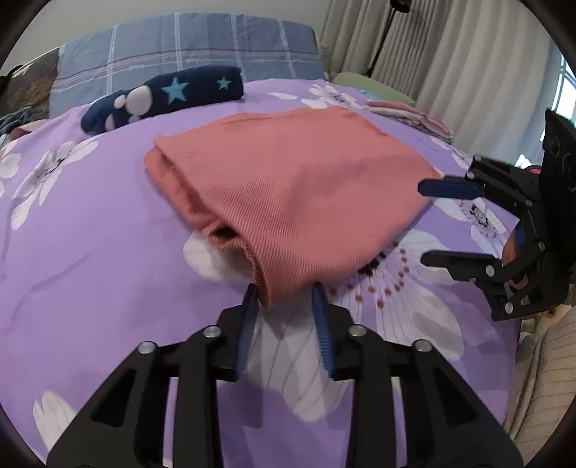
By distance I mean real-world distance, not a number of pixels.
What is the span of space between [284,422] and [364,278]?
0.114m

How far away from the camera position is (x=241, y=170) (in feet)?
0.611

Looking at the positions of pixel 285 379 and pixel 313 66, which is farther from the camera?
pixel 313 66

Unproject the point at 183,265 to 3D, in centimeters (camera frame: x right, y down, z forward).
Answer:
(-6.7, 2.1, 13.4)

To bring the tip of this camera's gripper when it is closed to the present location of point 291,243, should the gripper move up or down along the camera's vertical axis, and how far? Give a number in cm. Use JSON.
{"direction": "up", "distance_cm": 2.9}

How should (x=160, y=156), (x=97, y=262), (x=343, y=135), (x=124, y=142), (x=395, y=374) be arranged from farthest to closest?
(x=343, y=135)
(x=124, y=142)
(x=160, y=156)
(x=97, y=262)
(x=395, y=374)

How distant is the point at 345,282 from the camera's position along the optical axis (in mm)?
152

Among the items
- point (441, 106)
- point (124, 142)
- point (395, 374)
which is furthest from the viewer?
point (441, 106)

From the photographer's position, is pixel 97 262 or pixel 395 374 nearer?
pixel 395 374

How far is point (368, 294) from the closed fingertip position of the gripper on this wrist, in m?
0.061

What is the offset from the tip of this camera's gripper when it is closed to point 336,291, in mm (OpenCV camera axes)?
(34, 4, 13)

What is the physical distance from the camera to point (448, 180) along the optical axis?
131 millimetres

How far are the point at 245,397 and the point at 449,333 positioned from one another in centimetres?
15.7

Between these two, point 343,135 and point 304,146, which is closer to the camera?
point 304,146

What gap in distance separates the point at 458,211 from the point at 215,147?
371 mm

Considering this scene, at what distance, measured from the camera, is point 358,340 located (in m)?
0.073

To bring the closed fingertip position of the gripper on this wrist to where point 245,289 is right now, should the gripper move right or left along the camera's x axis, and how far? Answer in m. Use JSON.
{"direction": "left", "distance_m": 0.025}

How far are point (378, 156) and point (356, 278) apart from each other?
0.704 feet

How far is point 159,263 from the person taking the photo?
0.131 meters

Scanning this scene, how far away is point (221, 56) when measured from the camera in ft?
2.504

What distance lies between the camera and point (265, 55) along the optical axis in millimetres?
899

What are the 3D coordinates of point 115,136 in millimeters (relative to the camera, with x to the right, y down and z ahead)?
(-271, -156, 249)

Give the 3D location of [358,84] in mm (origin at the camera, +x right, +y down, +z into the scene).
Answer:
(448, -928, 1093)

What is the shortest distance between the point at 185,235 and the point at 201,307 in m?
0.058

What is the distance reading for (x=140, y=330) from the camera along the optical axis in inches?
3.90

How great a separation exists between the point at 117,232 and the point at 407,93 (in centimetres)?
150.7

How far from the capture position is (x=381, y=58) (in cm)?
101.8
